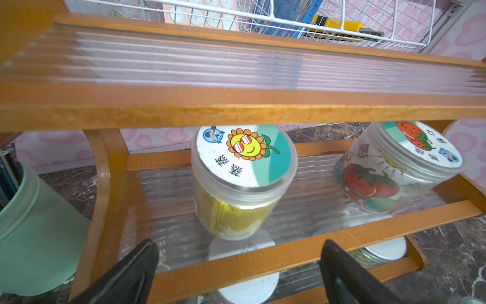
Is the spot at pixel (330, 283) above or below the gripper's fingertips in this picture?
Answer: In the picture, the spot at pixel (330, 283) is below the gripper's fingertips.
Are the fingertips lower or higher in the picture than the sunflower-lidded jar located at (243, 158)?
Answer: In the picture, the fingertips appear lower than the sunflower-lidded jar located at (243, 158).
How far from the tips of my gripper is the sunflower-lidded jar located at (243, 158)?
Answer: Around 0.053 meters to the sunflower-lidded jar located at (243, 158).
